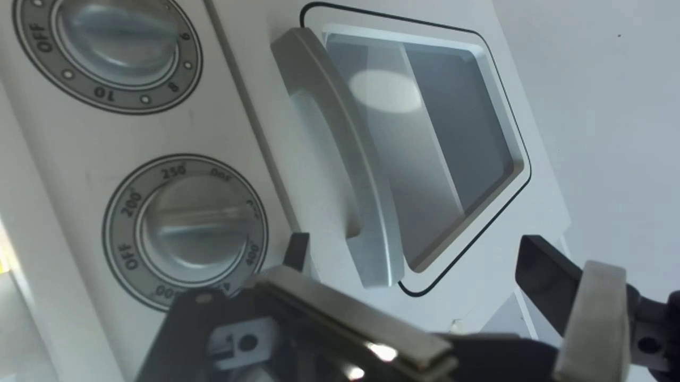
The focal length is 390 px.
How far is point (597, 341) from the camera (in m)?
0.076
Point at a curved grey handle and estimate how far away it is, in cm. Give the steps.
Position in the image: (308, 69)
Opposite edges: (296, 28), (395, 282)
Apparent size = √((395 - 296)² + (282 - 28)²) = 273 px
Actual size ≈ 12.2 cm
Distance = focal length × actual size / apparent size = 390 × 12.2 / 273 = 17.4 cm
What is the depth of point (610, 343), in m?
0.076
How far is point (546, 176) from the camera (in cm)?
35.4
